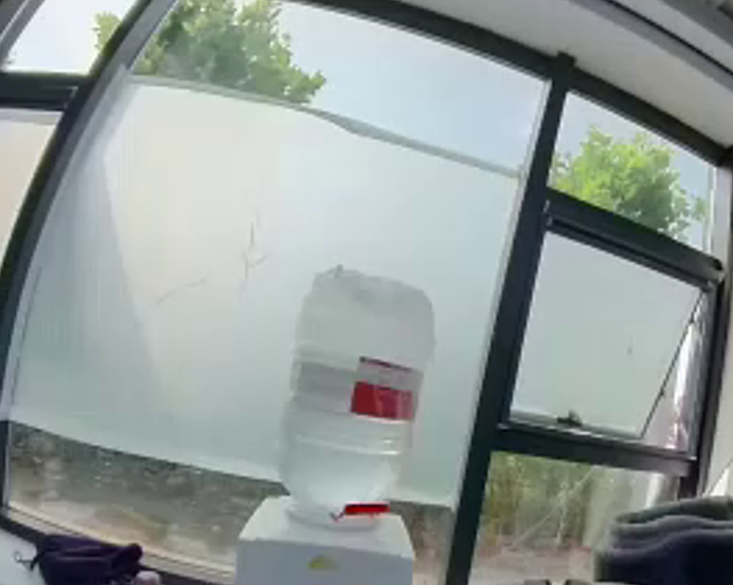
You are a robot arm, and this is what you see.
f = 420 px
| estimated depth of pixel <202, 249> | 5.0 ft |
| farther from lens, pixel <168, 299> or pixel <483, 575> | pixel <168, 299> |
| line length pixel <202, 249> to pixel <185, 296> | 0.5 ft |
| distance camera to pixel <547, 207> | 4.7 ft |
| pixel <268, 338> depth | 4.8 ft |
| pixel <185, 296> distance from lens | 4.9 ft |
